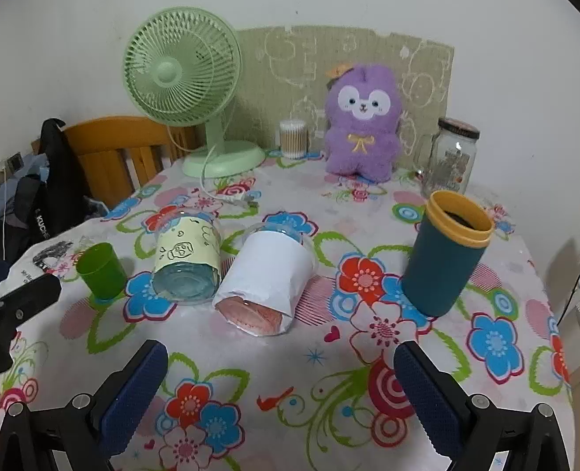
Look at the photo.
How far do you reckon the spot at pixel (x=164, y=179) is from the spot at pixel (x=230, y=469), in centimetres? Roughly is fine. Format: JSON -> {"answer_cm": 50}
Need the closer of the spot at pixel (x=333, y=470) and the spot at pixel (x=164, y=179) to the camera. Format: JSON -> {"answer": "spot at pixel (x=333, y=470)"}
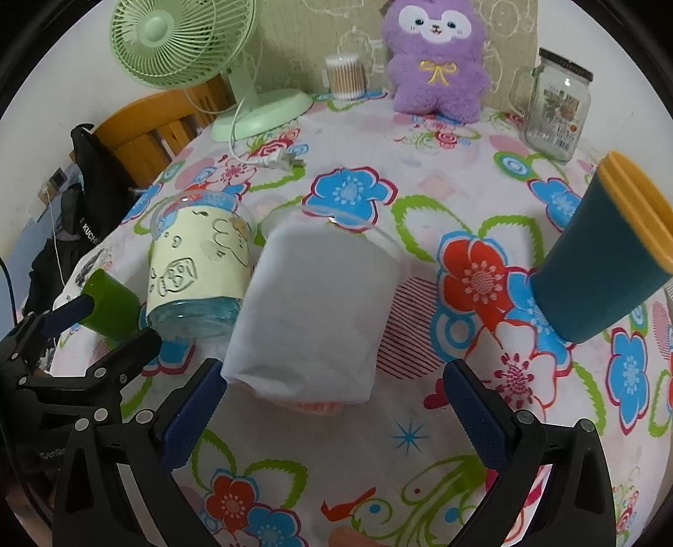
How far do you reckon the spot at pixel (x=360, y=481) is from the spot at pixel (x=464, y=351), in centimetres? Roughly is fine. Format: JSON -> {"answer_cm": 9}
Need the closer of the spot at pixel (x=432, y=146) and the spot at pixel (x=476, y=183) to the camera. Format: JSON -> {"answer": "spot at pixel (x=476, y=183)"}
